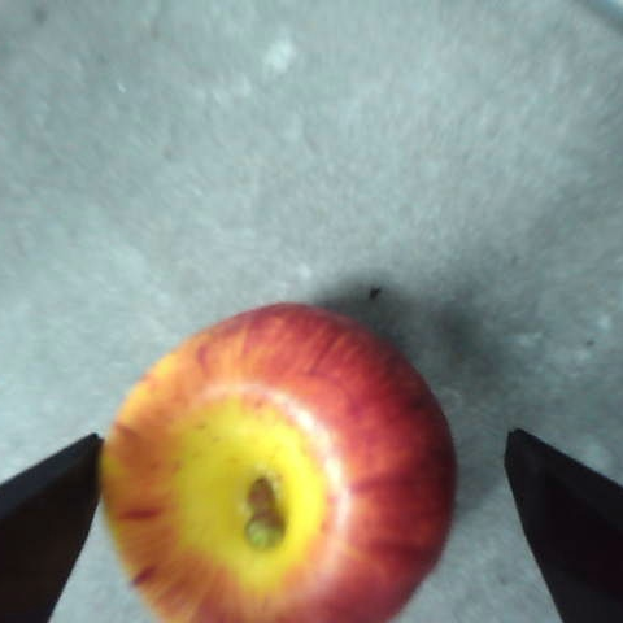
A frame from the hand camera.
- Which way is the apple at column 280, row 483 from the fingertips, left or right, and how far?
- Roughly 0.006 meters left for the apple at column 280, row 483.
